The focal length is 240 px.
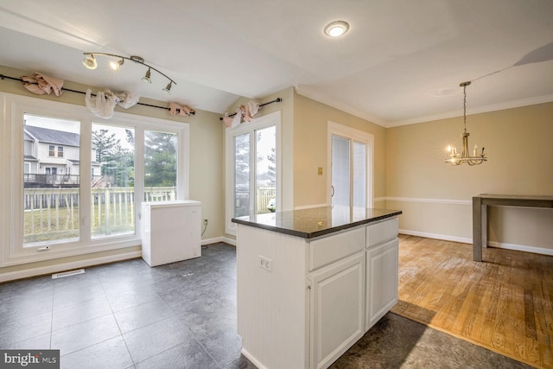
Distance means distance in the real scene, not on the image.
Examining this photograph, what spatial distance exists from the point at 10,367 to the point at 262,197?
125 inches

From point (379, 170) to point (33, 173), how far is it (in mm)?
5962

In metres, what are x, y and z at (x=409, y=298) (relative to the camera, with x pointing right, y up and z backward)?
(1.40, -1.20, -2.49)

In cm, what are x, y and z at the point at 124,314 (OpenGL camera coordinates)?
(-140, -119, -219)

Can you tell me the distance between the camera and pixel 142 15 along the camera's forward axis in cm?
198

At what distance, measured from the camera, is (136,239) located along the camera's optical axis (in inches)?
151

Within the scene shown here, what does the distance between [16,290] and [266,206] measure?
321 cm

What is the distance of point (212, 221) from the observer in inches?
186

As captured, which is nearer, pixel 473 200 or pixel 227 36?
pixel 227 36

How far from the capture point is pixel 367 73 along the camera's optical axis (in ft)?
9.97

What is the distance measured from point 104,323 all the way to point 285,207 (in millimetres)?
2356

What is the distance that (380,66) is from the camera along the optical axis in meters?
2.82

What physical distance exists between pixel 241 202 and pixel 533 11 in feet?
13.7

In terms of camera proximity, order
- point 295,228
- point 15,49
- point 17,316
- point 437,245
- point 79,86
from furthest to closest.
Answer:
point 437,245
point 79,86
point 15,49
point 17,316
point 295,228

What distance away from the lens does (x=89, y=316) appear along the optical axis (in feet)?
7.02

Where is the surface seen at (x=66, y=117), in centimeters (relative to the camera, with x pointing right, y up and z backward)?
(-286, 92, -323)

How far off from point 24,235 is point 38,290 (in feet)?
2.79

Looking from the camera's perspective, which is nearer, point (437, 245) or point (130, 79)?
point (130, 79)

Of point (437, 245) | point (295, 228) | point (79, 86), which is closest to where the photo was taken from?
point (295, 228)

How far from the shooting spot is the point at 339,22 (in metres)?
2.03

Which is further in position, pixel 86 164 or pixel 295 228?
pixel 86 164

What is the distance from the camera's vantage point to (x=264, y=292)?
1.53 m

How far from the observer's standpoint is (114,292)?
262cm
